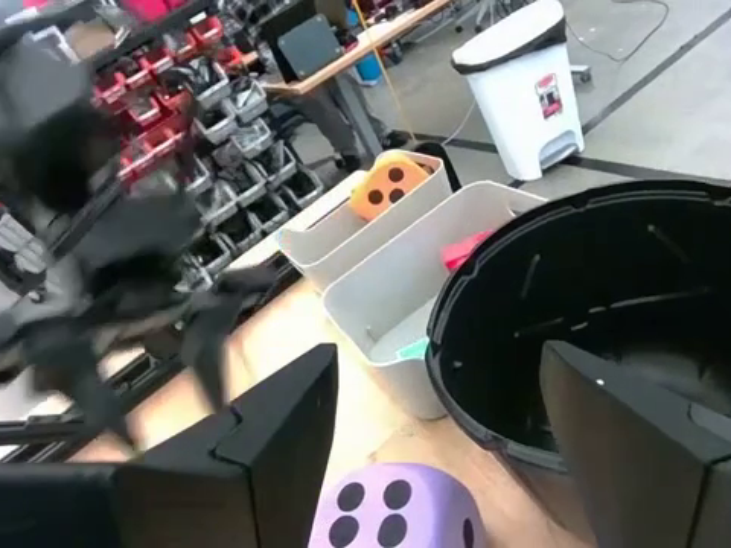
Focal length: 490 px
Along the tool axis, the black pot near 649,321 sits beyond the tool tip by 8 in.
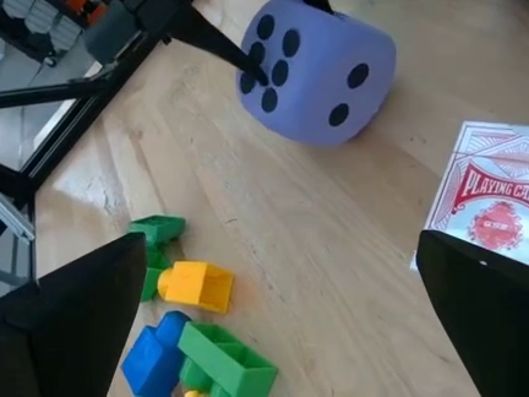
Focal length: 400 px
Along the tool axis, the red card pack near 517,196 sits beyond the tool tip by 3 in.
